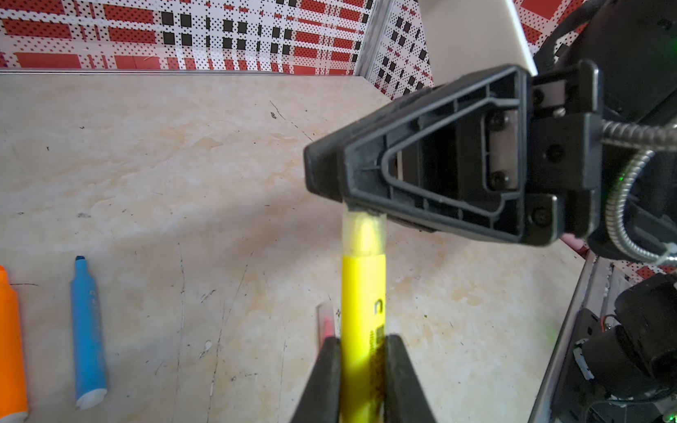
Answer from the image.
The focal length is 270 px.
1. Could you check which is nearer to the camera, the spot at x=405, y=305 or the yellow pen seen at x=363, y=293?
Closer: the yellow pen seen at x=363, y=293
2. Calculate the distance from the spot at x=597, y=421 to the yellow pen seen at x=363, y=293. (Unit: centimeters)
approx 39.0 centimeters
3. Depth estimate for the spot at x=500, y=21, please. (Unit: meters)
Close to 0.112 meters.
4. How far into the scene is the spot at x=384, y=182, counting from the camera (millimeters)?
Depth: 84 millimeters.
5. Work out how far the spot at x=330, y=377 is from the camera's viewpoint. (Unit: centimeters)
7.7 centimeters, roughly.
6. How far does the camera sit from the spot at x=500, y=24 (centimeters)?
Roughly 11.3 centimeters.
